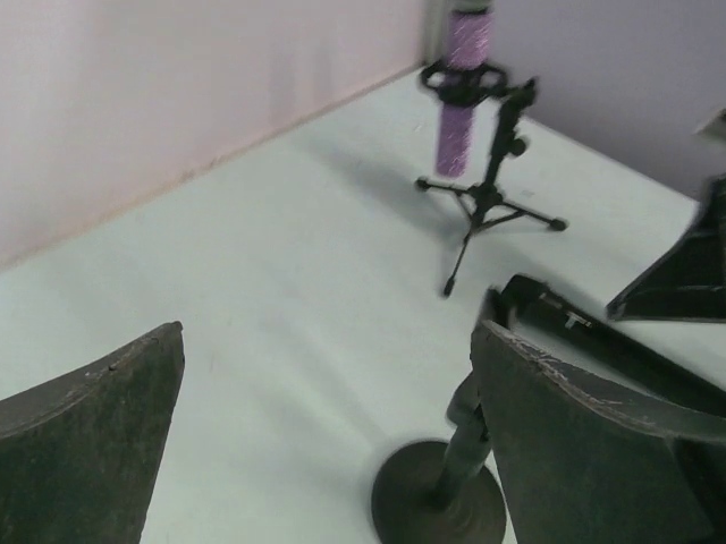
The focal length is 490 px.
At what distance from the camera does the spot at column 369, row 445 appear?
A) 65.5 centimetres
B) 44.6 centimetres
B)
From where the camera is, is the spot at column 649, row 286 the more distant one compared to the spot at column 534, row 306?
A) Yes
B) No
B)
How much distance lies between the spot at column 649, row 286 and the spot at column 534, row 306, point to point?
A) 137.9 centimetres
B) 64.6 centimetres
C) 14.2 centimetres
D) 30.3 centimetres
C)
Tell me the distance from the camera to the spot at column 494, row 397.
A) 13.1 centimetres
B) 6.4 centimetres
A)
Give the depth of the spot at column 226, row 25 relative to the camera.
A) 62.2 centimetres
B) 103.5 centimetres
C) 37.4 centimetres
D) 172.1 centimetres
A)
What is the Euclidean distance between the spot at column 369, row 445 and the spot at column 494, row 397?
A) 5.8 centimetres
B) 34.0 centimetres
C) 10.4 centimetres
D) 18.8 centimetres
B)
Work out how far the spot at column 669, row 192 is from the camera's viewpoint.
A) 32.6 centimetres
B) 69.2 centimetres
B)
